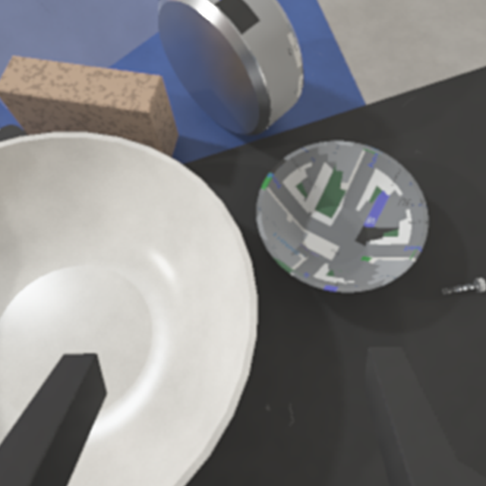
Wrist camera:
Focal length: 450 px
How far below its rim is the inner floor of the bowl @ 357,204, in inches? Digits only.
1
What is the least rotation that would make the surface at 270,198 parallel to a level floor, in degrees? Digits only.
50
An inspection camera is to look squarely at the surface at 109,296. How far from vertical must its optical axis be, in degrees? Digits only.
0
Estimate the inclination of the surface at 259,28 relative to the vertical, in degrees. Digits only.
53
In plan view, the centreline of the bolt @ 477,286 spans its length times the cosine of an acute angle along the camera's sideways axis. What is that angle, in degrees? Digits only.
8
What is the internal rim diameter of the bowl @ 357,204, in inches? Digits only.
3
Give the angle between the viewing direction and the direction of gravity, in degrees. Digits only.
26
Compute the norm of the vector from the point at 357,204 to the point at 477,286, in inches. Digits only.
3
